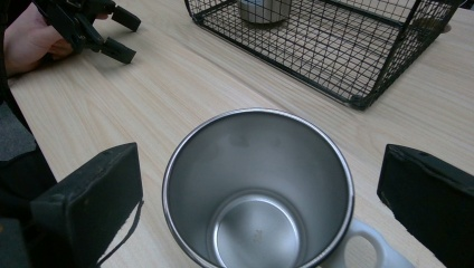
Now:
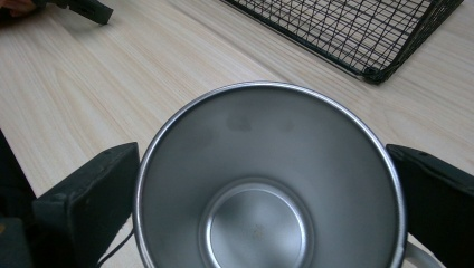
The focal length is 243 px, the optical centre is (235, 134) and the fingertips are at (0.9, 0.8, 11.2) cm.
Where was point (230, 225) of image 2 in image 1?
[234, 231]
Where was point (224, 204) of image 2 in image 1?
[228, 213]
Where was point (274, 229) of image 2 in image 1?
[272, 233]
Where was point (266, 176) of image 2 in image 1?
[263, 188]
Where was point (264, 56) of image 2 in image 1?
[263, 87]
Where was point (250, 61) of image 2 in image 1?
[252, 92]
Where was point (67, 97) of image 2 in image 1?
[96, 124]
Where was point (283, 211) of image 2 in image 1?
[279, 218]
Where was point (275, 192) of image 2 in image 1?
[272, 202]
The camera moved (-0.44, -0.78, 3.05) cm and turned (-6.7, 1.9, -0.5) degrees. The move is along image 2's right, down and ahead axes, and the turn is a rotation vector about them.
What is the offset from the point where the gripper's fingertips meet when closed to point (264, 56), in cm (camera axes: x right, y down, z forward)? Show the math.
Same point in image 1: (263, 87)
Lens distortion: small
Corrected for the turn = (263, 87) rotated by (6.7, -1.9, 0.5) degrees = (256, 57)
Shift in x = 256 - 264 = -8 px, too small to triangulate
Depth by eye: about 25.9 cm
Right of the camera = (x - centre x) * depth / focal length = (264 - 235) * 25.9 / 243 = 3.1 cm
Down from the camera = (y - centre y) * depth / focal length = (56 - 134) * 25.9 / 243 = -8.3 cm
Offset = (right, down, depth) - fingertips = (3.1, -8.3, 25.9) - (0.9, 0.8, 11.2) = (2.2, -9.1, 14.7) cm
If I closed now, would that point be between the fingertips? no
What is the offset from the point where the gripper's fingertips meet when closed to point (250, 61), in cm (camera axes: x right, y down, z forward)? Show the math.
Same point in image 1: (252, 92)
Lens distortion: small
Corrected for the turn = (252, 92) rotated by (6.7, -1.9, 0.5) degrees = (245, 62)
Shift in x = 245 - 250 = -5 px, too small to triangulate
Depth by eye: about 25.4 cm
Right of the camera = (x - centre x) * depth / focal length = (250 - 235) * 25.4 / 243 = 1.6 cm
Down from the camera = (y - centre y) * depth / focal length = (61 - 134) * 25.4 / 243 = -7.6 cm
Offset = (right, down, depth) - fingertips = (1.6, -7.6, 25.4) - (0.9, 0.8, 11.2) = (0.7, -8.4, 14.2) cm
If I closed now, would that point be between the fingertips? no
